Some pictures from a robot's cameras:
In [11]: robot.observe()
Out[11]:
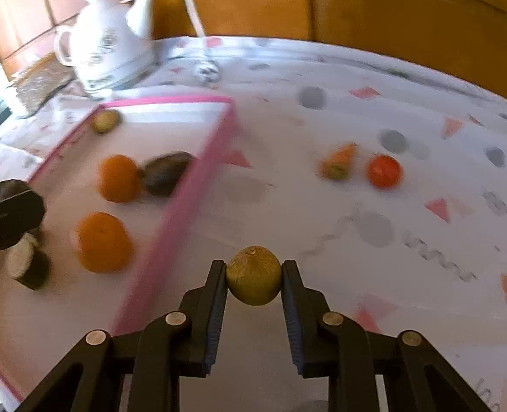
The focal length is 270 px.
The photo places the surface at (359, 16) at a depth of 30.1 centimeters.
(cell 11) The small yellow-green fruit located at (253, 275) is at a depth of 10.9 centimeters.
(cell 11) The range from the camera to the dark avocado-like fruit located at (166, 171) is 18.4 centimeters.
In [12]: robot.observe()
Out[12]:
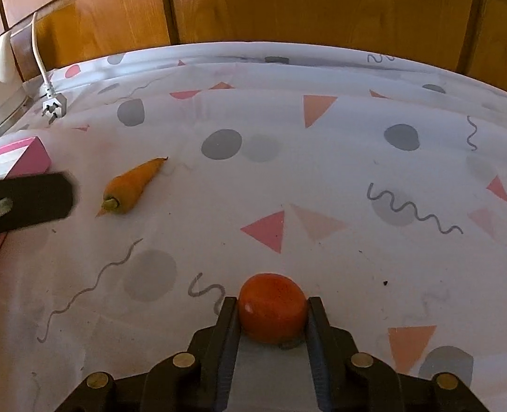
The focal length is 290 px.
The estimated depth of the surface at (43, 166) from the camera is 20.6 centimeters.
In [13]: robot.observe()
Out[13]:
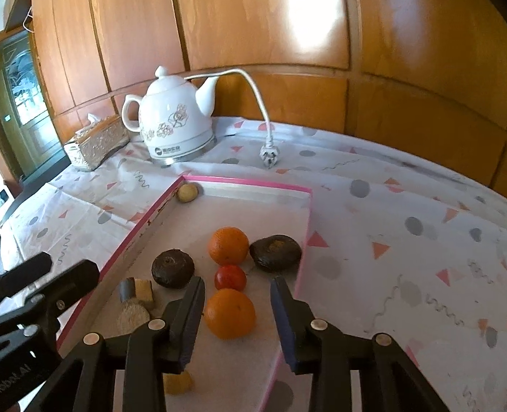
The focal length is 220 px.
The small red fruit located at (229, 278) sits 18.3 centimeters from the camera.
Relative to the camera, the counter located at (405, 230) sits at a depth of 25.1 centimeters.
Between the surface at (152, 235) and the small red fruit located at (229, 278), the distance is 13.5 centimeters.
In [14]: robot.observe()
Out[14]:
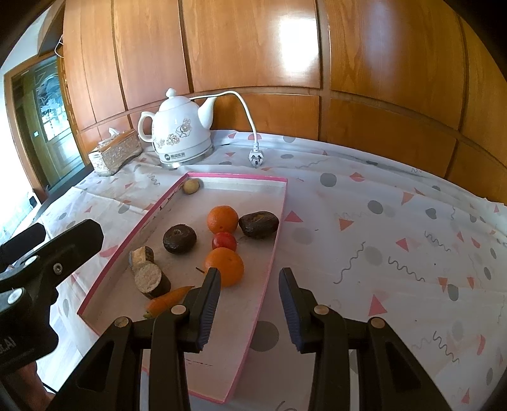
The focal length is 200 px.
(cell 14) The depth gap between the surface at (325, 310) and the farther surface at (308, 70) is 26.1 centimeters.
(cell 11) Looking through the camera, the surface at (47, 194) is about 22.6 centimeters away.
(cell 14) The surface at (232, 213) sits 23.9 centimeters from the camera.
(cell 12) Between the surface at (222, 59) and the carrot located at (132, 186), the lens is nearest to the carrot located at (132, 186).
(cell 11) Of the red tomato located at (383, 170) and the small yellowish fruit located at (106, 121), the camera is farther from the small yellowish fruit.
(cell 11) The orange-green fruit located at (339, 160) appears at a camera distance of 20.4 centimeters.
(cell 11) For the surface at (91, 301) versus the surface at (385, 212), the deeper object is the surface at (385, 212).
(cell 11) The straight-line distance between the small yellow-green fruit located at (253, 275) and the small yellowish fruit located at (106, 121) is 27.7 centimeters.
